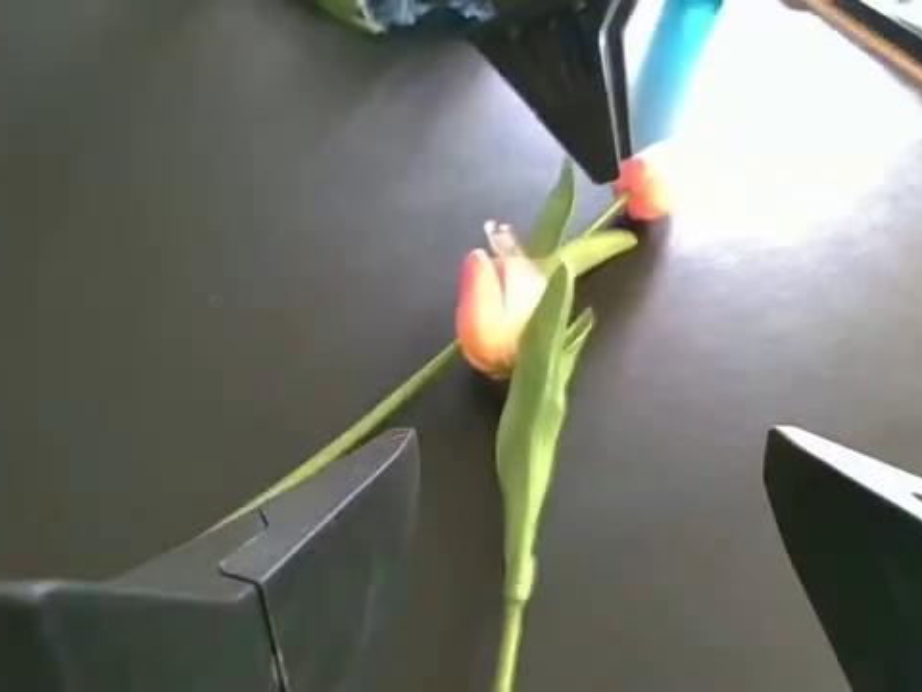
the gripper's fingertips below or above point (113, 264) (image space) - below
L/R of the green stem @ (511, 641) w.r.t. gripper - left
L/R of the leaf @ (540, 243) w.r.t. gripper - left
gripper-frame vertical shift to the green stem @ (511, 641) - down 0.087 m
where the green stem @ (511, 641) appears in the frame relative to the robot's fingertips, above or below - below
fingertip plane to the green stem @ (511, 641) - 0.043 m
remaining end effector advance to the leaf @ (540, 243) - 0.178 m
